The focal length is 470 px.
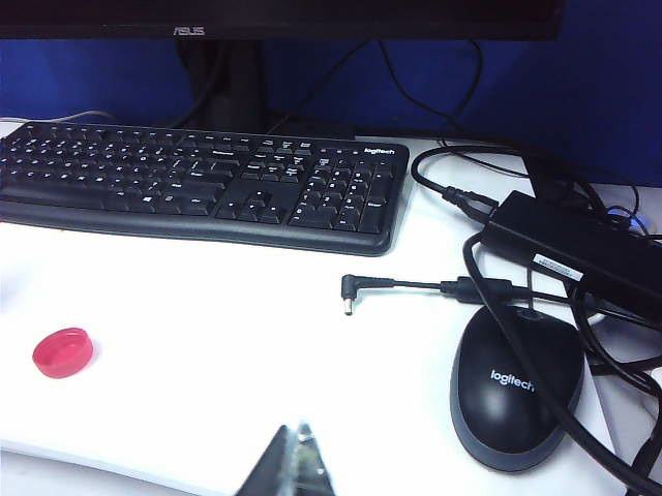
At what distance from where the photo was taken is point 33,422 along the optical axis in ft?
0.860

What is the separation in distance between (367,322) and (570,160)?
42.5 centimetres

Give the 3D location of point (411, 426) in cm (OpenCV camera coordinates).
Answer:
(4.0, 9.8, 25.7)

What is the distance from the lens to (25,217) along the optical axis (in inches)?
16.82

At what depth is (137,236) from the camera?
41.2 cm

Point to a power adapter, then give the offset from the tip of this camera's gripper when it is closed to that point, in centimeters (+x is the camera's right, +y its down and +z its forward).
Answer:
(579, 253), offset (18.6, -3.2, 24.9)

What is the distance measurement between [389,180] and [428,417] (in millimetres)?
233

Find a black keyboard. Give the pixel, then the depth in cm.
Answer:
(198, 181), 43.5 cm

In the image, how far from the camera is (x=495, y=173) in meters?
0.506

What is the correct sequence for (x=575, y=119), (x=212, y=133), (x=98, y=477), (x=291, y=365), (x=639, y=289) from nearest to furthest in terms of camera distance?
1. (x=98, y=477)
2. (x=291, y=365)
3. (x=639, y=289)
4. (x=212, y=133)
5. (x=575, y=119)

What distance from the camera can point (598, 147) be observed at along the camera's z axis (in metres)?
0.585

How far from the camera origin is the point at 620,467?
0.181m

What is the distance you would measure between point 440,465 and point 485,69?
466mm

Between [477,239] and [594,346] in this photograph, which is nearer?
[594,346]

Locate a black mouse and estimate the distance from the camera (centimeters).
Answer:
[517, 388], 22.7 centimeters

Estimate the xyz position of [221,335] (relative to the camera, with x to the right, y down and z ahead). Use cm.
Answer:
(-7.7, 5.9, 31.3)

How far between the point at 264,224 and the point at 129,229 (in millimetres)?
120

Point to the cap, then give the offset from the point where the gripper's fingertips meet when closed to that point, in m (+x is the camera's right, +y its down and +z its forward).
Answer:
(62, 352), offset (-0.160, 0.029, 0.196)

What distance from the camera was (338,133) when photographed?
0.577m

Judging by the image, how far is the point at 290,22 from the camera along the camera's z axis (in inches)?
16.09

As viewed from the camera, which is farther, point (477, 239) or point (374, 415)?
point (477, 239)
